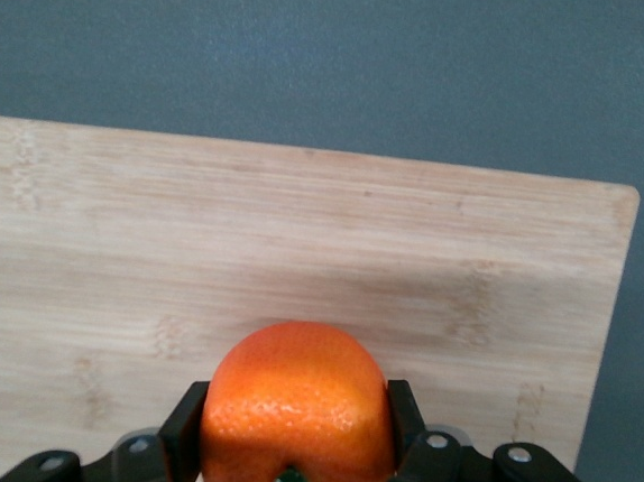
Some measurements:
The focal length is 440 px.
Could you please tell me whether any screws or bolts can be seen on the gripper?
Yes, there are.
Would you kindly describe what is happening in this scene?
A black gripper is positioned around a shiny, round, orange-coloured item at the bottom of the view. Beneath it is a light wooden board, which lies on a plain dark blue-grey surface.
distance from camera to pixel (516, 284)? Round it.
17 cm
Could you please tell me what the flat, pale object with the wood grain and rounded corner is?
It looks like a wooden cutting board.
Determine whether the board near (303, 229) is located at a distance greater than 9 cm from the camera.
Yep
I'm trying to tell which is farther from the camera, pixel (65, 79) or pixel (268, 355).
Pixel (65, 79)
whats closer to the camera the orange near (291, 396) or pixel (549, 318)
The orange near (291, 396)
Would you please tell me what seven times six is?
Forty-two.
